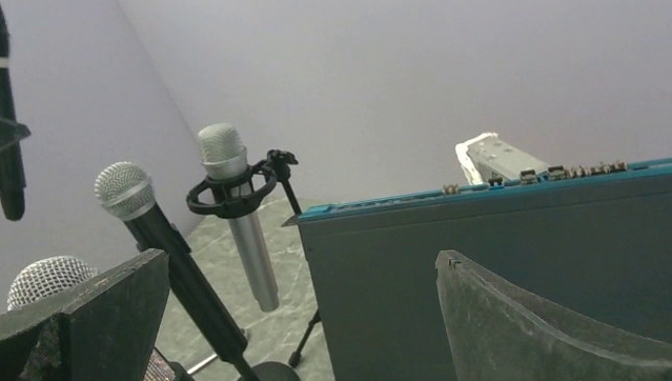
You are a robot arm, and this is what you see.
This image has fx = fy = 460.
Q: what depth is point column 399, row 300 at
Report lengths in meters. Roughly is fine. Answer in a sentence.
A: Point column 399, row 300 is at a depth of 0.45 m.
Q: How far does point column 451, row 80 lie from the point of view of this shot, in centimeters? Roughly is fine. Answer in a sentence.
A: The camera sees point column 451, row 80 at a depth of 69 cm.
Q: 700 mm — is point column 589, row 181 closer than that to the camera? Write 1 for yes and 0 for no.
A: 1
